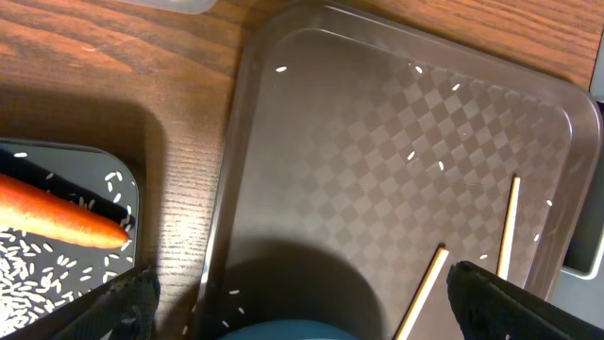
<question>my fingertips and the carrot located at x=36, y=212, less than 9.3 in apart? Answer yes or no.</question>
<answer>yes</answer>
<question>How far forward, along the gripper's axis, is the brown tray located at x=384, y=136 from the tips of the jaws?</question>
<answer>Still 14.4 cm.</answer>
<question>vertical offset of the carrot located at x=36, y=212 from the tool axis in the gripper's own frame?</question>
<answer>It's 2.4 cm down.</answer>
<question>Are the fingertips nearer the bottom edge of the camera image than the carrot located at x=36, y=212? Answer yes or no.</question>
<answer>Yes.</answer>
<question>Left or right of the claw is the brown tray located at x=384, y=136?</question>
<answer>Right!</answer>
